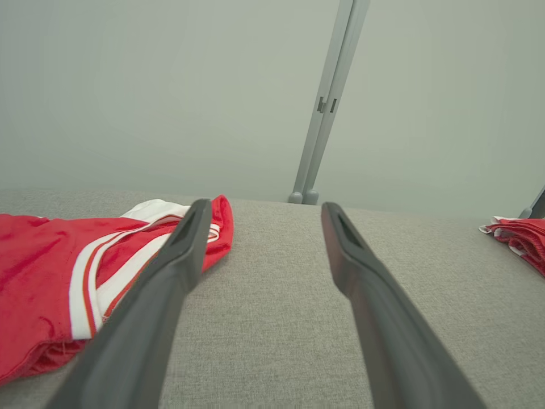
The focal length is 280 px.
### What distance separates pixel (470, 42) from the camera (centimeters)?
68.0 centimeters

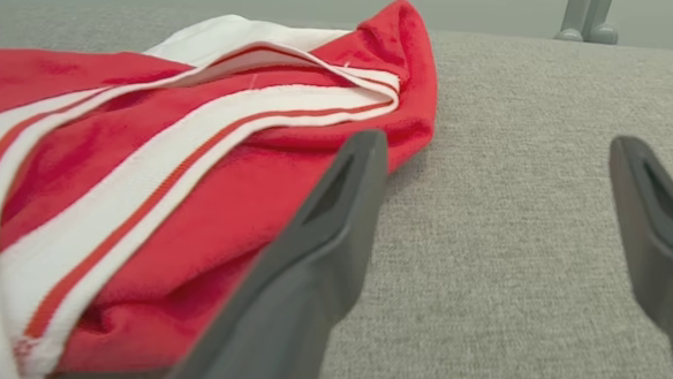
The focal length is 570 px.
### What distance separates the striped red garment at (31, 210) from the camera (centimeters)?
14.9 centimeters

